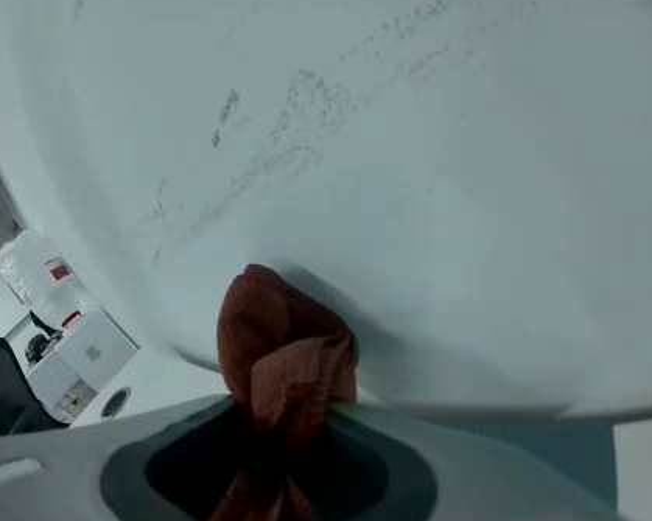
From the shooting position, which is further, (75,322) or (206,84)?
(75,322)

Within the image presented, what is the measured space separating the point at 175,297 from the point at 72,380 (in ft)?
10.637

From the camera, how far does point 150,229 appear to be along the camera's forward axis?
0.149 meters

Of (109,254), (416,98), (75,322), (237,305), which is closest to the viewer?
(416,98)

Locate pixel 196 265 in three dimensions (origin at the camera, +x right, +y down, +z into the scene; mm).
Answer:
(-89, 2, 147)

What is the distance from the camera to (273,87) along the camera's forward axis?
2.71 inches

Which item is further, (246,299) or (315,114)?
(246,299)

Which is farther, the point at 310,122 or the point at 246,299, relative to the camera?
the point at 246,299

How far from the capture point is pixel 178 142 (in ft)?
0.309

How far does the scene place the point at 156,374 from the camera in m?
0.265

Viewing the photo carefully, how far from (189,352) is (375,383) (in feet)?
0.917

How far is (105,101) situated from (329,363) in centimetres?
19.8

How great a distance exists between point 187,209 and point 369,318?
0.375ft

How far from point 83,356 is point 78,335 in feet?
0.347

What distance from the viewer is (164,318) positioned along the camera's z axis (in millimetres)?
256

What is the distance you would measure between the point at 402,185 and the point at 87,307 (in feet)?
4.359

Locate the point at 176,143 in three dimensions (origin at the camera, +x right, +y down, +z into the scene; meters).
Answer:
(-0.070, -0.060, 0.095)

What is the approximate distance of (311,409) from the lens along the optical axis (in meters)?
0.081

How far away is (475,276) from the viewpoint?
0.256 feet

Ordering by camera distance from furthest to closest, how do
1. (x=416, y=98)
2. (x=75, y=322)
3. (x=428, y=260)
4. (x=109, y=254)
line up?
(x=75, y=322) > (x=109, y=254) > (x=428, y=260) > (x=416, y=98)

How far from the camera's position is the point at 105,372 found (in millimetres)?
698

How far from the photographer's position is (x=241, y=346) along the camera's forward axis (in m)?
0.103

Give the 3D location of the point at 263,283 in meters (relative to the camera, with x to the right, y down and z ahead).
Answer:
(-0.031, 0.012, 0.114)
